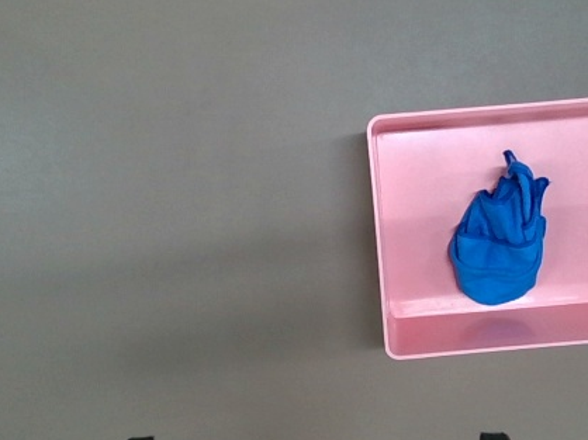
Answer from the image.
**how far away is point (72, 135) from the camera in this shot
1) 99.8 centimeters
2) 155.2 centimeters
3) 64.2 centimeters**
3) 64.2 centimeters

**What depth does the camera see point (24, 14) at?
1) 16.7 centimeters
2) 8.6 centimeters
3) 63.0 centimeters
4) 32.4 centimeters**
3) 63.0 centimeters

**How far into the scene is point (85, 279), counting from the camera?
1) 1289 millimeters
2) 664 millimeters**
2) 664 millimeters

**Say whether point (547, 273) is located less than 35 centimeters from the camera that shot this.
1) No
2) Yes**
1) No

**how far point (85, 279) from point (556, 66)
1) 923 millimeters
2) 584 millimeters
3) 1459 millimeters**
2) 584 millimeters

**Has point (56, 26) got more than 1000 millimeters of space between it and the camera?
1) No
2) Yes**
1) No

